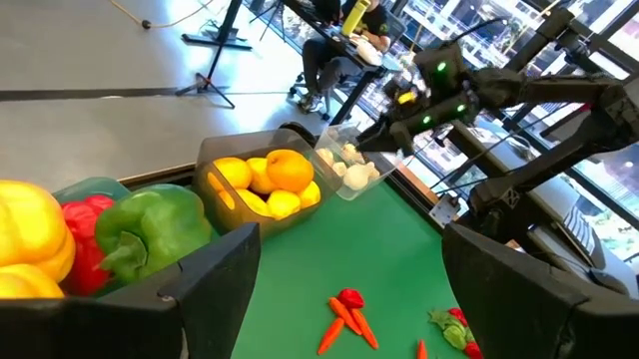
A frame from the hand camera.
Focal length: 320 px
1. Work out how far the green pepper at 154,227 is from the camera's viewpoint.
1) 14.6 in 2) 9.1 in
2
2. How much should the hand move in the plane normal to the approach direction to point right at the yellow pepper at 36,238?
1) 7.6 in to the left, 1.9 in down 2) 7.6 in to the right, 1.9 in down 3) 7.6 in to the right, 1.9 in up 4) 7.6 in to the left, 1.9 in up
1
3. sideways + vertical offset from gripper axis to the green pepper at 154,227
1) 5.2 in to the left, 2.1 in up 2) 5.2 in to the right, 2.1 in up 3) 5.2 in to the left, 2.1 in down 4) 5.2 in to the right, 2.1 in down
3
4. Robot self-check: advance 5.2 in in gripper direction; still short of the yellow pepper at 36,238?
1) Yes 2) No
2
